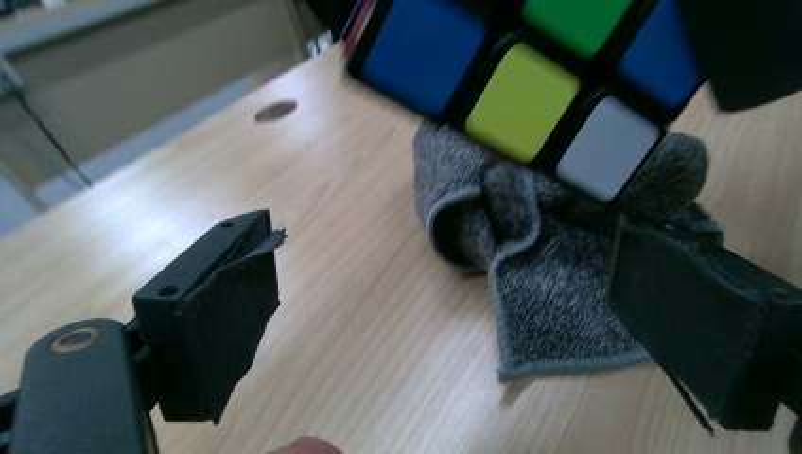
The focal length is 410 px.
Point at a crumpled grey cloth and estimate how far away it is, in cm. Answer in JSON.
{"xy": [549, 275], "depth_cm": 17.8}
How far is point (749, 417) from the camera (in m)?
0.064
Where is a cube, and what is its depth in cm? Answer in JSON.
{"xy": [521, 95], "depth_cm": 8.7}
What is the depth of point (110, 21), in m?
1.245
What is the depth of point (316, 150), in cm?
36.2
